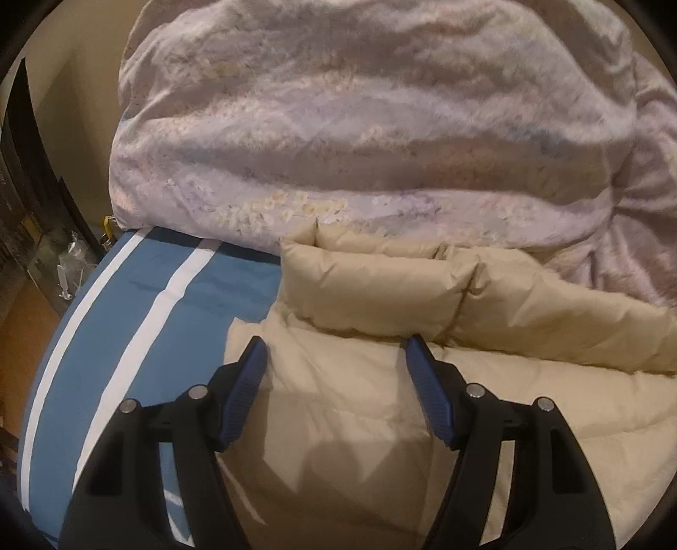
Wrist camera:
- How much more depth does the surface at (511, 229) have than the surface at (279, 397)?
a. 8.7 cm
b. 15.2 cm
c. 4.9 cm
d. 2.8 cm
- c
- Is distance camera to the surface at (221, 201) smaller than 10 cm?
a. No
b. Yes
- a
- Estimate the true distance between the surface at (272, 131) and the surface at (511, 229).
a. 10.7 cm
b. 37.7 cm
c. 20.1 cm
d. 5.7 cm
- c
- How far off is the surface at (272, 131) from whoever took this picture?
a. 36.2 cm
b. 152.2 cm
c. 74.3 cm
d. 17.7 cm
- d
- Depth estimate for the surface at (121, 259), please.
a. 38.8 cm
b. 15.8 cm
c. 10.1 cm
d. 24.7 cm
- d
- camera to the surface at (321, 212) distance pls
a. 12.7 cm
b. 33.3 cm
c. 20.6 cm
d. 7.9 cm
- c
